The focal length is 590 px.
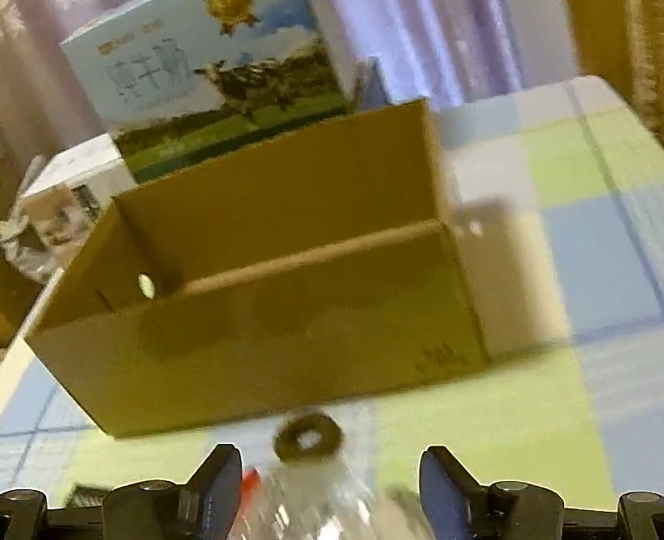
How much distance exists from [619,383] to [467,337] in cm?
11.0

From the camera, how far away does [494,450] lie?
365mm

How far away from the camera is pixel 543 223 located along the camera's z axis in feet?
1.732

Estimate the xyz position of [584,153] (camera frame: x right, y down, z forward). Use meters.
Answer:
(0.266, -0.126, 0.593)

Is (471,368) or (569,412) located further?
(471,368)

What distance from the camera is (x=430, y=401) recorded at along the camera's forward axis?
0.419 metres

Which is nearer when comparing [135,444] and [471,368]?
[471,368]

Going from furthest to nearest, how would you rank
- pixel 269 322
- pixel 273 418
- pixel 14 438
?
pixel 14 438 → pixel 273 418 → pixel 269 322

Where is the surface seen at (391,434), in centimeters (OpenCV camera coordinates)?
(4.2, 11.4, 40.7)

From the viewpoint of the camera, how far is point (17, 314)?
1338 mm

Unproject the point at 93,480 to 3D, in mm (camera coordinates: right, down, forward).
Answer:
(-207, 179, 470)

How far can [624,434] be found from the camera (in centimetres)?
33.4

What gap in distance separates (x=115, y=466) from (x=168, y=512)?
0.434 meters

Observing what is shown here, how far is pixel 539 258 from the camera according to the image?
1.624ft

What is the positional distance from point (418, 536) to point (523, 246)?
300 mm

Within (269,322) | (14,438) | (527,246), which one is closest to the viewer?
(269,322)

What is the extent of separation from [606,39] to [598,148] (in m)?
0.221

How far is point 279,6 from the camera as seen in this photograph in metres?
0.551

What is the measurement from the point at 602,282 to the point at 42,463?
20.60 inches

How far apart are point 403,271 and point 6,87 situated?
6.102 ft

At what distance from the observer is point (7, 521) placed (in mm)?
75

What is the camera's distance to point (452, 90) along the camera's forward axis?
1596mm

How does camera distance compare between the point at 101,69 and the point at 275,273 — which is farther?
the point at 101,69
